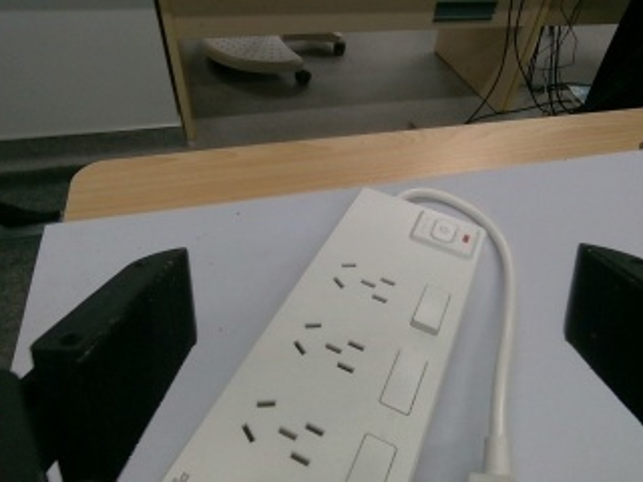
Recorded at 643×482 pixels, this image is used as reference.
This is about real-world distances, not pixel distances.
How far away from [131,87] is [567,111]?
1515 mm

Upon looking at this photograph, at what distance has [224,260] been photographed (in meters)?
0.274

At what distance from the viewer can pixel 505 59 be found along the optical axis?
1.566m

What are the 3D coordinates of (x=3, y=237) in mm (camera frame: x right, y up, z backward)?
(-836, 8, -1161)

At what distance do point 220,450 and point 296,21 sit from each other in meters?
1.318

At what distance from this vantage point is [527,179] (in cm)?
34.8

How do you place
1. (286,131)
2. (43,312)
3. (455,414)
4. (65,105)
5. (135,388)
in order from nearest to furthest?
(135,388)
(455,414)
(43,312)
(65,105)
(286,131)

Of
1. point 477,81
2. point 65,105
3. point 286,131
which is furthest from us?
point 477,81

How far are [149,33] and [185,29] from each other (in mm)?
97

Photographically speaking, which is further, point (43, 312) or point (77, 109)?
point (77, 109)

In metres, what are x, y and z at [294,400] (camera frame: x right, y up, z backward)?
(-0.012, -0.069, -0.188)

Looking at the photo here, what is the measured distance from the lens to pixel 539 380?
227mm

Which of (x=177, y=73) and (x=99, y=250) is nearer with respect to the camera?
(x=99, y=250)

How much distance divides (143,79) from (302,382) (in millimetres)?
1316

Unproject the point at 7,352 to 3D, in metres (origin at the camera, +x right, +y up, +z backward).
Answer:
(-0.669, -0.238, -0.941)

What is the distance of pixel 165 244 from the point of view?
0.280m

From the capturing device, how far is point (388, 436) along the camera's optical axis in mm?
179

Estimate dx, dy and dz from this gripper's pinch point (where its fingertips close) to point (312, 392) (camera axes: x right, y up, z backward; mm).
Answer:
(-17, -59, -78)

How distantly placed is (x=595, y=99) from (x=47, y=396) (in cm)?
166.3

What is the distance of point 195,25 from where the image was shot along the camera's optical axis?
122.0cm

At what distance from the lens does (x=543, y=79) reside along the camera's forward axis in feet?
5.552

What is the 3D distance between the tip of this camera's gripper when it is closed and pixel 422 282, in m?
0.132

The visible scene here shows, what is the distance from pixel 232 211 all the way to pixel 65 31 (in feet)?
3.833

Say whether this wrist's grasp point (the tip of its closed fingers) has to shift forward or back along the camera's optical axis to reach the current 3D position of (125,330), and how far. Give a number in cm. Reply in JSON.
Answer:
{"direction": "back", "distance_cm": 4.0}

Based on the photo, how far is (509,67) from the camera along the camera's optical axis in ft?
5.136

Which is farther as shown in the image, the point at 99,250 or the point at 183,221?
the point at 183,221

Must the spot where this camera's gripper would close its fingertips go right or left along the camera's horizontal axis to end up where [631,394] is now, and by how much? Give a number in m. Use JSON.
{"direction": "right", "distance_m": 0.045}
